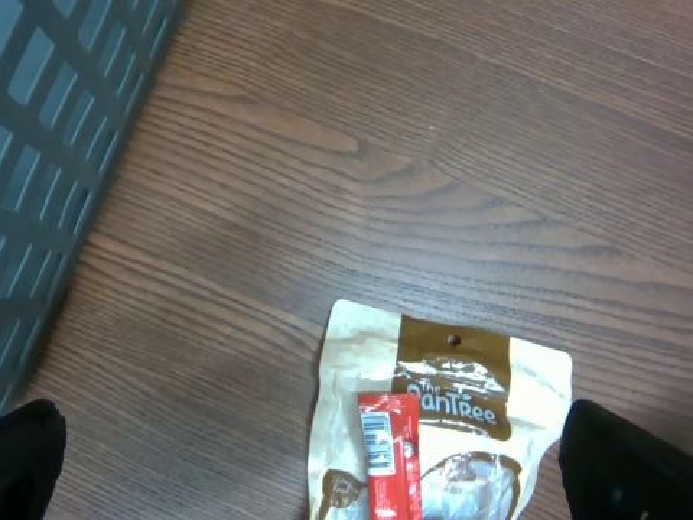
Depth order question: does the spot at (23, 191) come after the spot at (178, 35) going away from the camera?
No.
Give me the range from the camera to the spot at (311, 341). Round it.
29 centimetres.
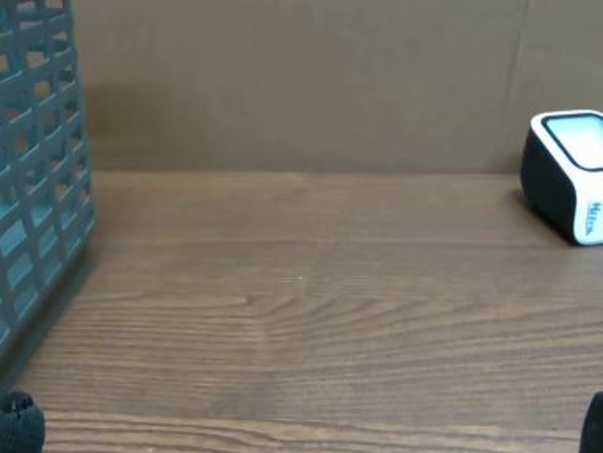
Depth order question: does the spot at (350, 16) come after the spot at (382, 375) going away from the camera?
Yes.
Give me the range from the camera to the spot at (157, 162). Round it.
66 centimetres.
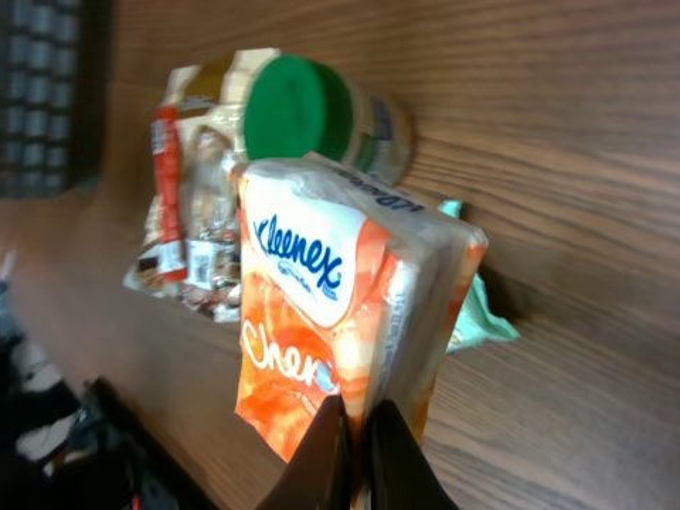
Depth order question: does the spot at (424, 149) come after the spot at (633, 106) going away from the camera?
Yes.
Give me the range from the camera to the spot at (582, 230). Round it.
22 centimetres.
